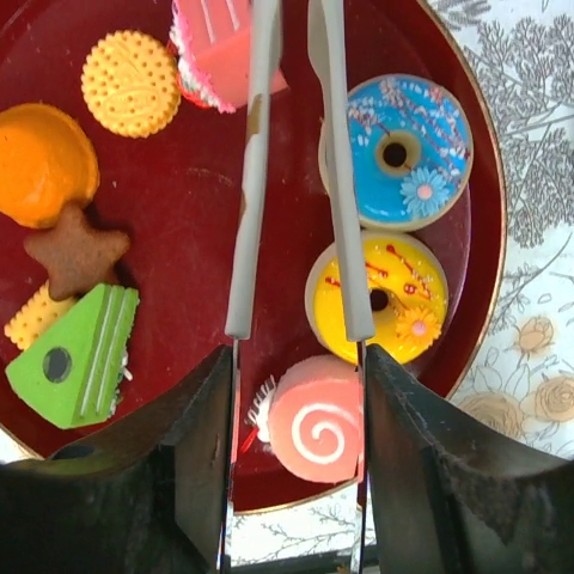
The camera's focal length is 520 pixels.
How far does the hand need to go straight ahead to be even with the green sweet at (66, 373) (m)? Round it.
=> 0.05 m
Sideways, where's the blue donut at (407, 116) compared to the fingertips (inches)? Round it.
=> right by 2 in
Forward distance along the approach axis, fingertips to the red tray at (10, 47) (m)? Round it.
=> 0.17 m
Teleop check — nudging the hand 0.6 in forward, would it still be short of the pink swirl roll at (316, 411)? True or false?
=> true
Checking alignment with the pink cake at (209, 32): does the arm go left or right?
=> left
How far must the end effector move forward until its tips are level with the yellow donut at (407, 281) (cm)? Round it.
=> 7 cm
